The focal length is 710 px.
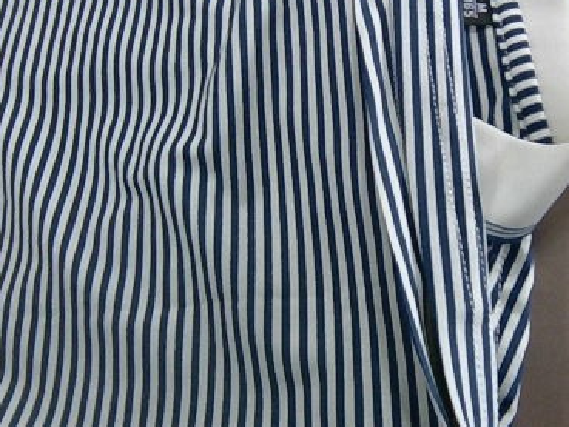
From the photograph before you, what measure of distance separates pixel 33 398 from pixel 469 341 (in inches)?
6.62

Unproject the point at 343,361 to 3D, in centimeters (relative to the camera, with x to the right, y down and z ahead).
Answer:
(2.1, 5.2, 25.0)

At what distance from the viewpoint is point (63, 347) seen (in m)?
0.288

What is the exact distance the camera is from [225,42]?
0.991ft

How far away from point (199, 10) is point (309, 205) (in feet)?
0.345

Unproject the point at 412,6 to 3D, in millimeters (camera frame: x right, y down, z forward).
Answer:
(49, -80, 270)

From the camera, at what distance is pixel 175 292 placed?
281 mm

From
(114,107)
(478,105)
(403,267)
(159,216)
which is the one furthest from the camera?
(114,107)

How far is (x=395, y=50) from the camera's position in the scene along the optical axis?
265 millimetres

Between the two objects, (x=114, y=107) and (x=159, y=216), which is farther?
(x=114, y=107)

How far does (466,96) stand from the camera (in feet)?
0.836

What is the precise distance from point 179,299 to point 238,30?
11.2cm

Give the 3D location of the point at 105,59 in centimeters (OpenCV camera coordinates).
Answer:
(-7.9, -6.9, 32.8)

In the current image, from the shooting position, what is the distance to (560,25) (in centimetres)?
26.2

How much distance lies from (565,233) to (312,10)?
0.454ft

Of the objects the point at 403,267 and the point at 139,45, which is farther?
the point at 139,45

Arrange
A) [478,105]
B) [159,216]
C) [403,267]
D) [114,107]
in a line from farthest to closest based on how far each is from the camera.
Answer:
[114,107]
[159,216]
[478,105]
[403,267]

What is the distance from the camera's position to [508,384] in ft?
0.756

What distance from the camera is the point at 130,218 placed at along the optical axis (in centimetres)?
29.6

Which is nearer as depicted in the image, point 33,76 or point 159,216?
point 159,216

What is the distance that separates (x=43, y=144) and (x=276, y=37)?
11.1 cm

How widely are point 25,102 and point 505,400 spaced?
0.238 m

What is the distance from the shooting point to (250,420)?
0.257 metres
